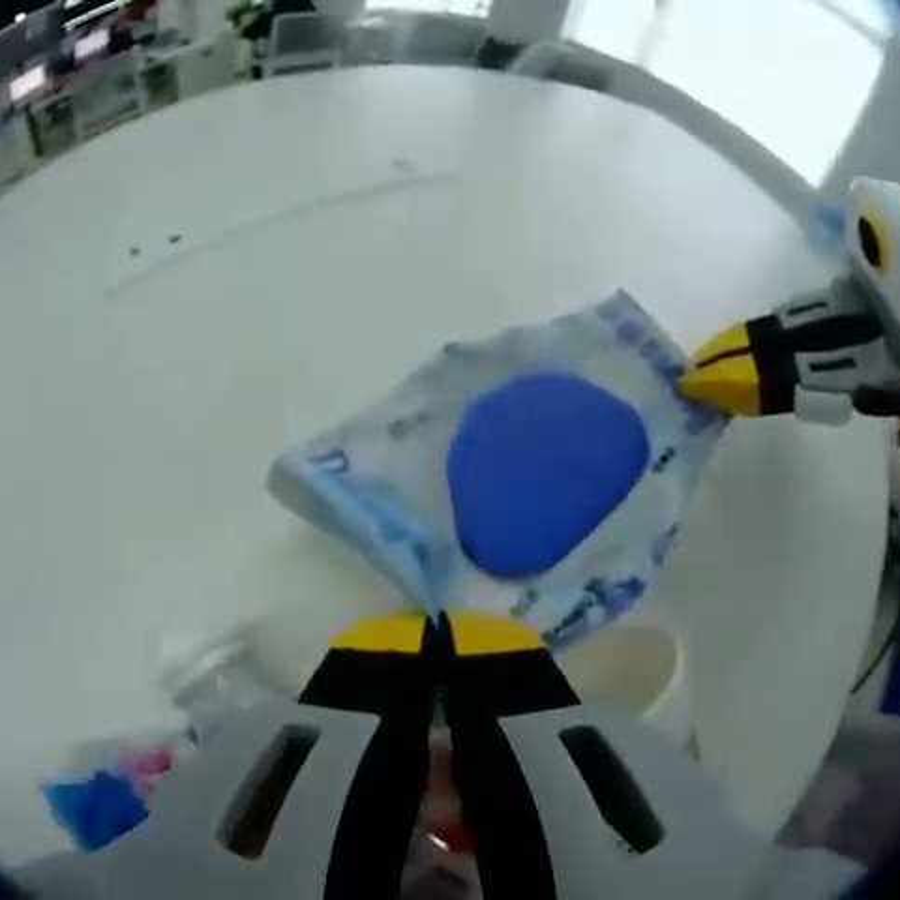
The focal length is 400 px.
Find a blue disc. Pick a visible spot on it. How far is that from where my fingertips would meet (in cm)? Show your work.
Where the fingertips would meet: at (426, 594), depth: about 12.4 cm
Blue disc: at (550, 450), depth: about 16.2 cm
Forward = object depth - fingertip depth = 16.2 - 12.4 = 3.8 cm
Right of the fingertips: about 5.1 cm
Down from the fingertips: about -4.6 cm
Total distance = sqrt(forward^2 + right^2 + down^2) = sqrt(3.8^2 + 5.1^2 + (-4.6)^2) = 7.8 cm
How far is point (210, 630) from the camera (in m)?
0.118
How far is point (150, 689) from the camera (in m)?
0.100
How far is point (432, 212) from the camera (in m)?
0.253
